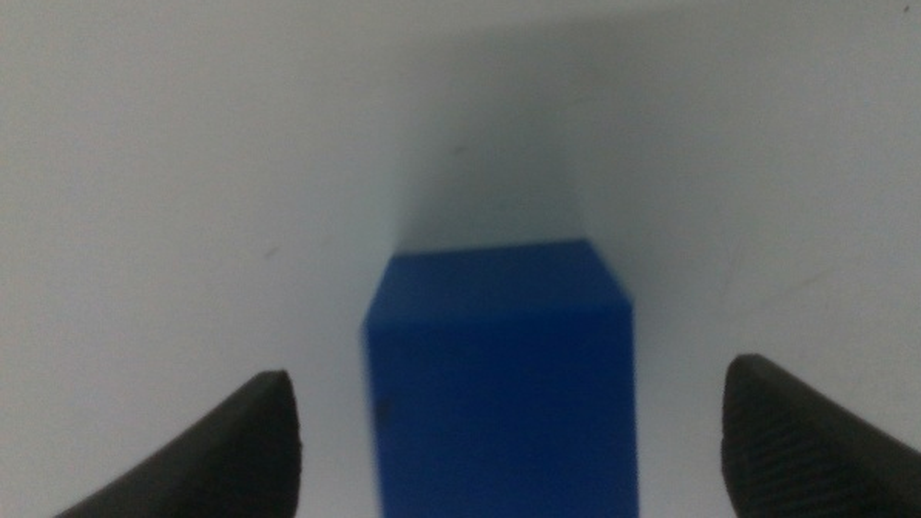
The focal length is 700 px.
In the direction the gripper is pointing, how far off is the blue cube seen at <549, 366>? Something like 2.7 cm.
